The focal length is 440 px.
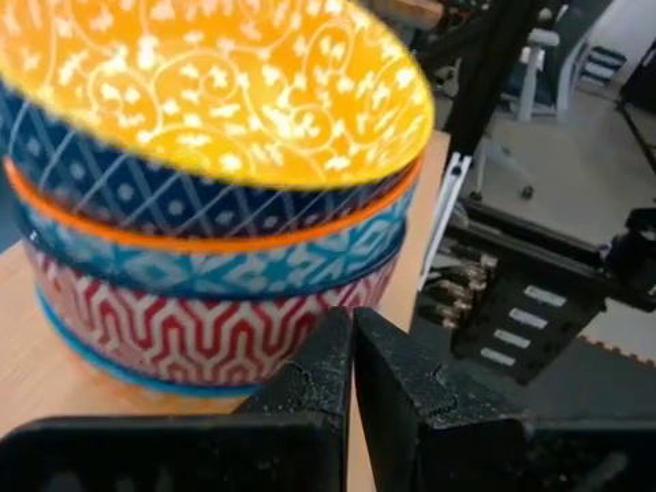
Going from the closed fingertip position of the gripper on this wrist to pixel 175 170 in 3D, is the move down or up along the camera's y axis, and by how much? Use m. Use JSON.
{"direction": "up", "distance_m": 0.034}

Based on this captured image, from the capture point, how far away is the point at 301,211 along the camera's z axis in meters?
0.088

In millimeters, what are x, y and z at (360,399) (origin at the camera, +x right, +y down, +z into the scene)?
(7, 33, 95)

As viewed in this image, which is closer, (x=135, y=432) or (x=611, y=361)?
(x=135, y=432)

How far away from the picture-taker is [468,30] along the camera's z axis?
0.404 metres

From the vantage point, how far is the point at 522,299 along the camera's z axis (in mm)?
538

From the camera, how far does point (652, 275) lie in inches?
19.14

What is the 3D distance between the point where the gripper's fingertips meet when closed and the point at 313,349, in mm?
31

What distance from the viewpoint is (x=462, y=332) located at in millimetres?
600

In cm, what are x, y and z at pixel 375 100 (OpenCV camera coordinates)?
(1.7, -5.2, 15.9)

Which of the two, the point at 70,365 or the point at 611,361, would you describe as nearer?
the point at 70,365

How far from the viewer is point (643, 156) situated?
318.2cm

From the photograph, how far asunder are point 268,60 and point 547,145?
3171 millimetres

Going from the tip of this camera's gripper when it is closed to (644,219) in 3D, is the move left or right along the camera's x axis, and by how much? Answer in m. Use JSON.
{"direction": "right", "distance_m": 0.318}

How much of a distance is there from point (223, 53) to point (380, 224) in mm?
103

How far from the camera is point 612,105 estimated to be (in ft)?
12.976

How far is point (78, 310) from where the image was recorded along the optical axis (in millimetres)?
108

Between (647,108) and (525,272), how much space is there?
390.3cm

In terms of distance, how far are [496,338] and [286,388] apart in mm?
572

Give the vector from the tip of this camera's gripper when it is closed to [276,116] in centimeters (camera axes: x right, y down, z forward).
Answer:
(-2.6, -7.0, 6.1)

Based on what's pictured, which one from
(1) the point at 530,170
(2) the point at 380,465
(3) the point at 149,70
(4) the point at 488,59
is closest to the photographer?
(2) the point at 380,465

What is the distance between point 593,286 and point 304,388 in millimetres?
532

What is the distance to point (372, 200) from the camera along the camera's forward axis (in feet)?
0.324

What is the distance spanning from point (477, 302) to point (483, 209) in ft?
0.393

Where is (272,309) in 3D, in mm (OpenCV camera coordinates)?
(-13, 15, 103)

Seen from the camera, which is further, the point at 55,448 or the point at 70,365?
the point at 70,365

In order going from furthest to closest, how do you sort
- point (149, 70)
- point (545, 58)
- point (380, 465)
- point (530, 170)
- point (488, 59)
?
point (530, 170), point (545, 58), point (488, 59), point (149, 70), point (380, 465)
